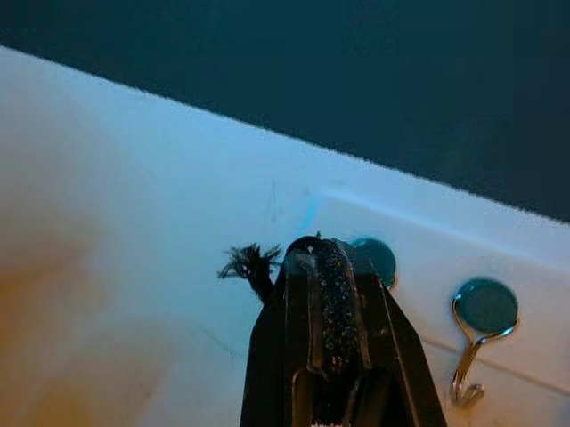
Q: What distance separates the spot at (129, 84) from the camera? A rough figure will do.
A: 17 centimeters.
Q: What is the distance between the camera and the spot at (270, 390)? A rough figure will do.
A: 6 centimeters.
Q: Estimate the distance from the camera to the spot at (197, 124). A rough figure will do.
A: 16 centimeters.
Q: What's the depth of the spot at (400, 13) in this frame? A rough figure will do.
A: 15 centimeters.
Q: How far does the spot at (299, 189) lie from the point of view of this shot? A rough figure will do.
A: 15 centimeters.
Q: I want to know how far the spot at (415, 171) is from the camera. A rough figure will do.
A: 15 centimeters.
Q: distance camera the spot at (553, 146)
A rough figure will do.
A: 14 centimeters.
